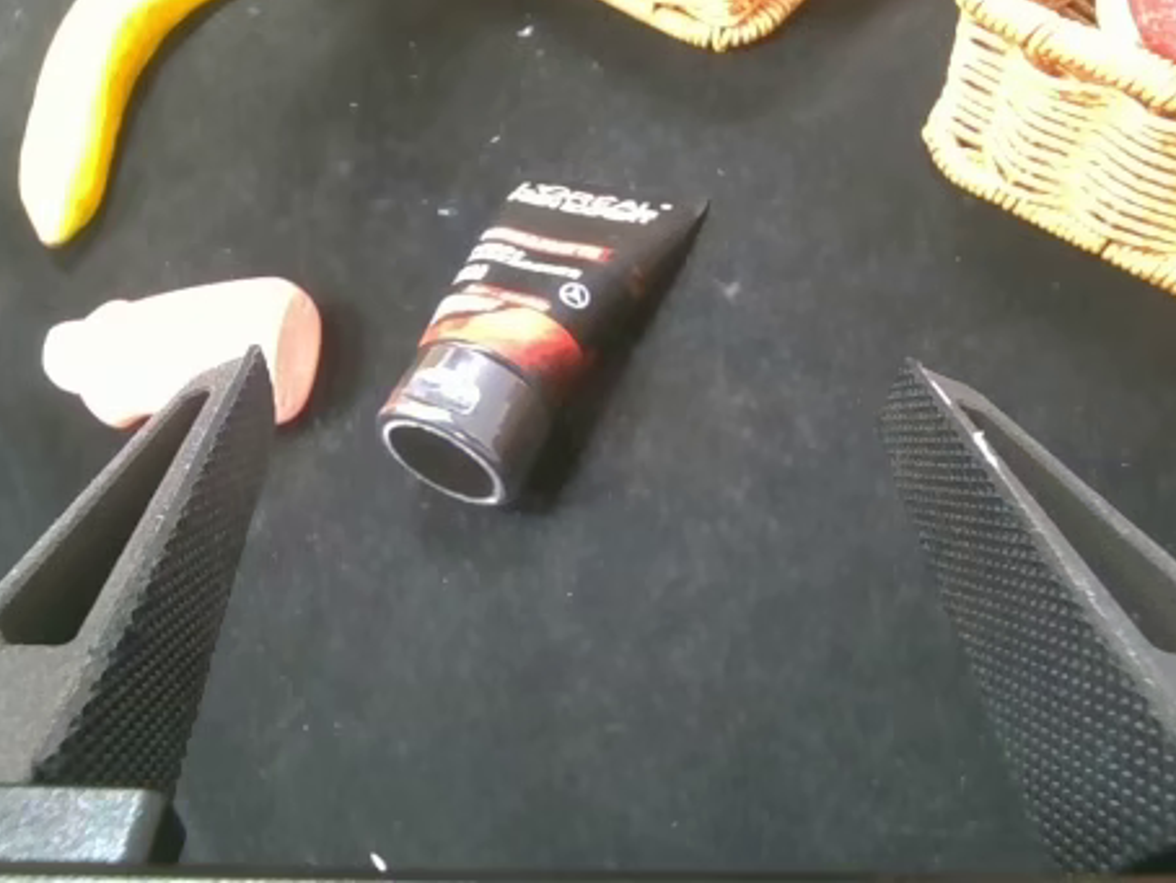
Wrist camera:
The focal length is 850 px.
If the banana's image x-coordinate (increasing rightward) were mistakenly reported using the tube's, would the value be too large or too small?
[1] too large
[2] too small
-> [1]
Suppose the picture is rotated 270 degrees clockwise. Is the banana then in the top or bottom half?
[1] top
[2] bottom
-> [2]
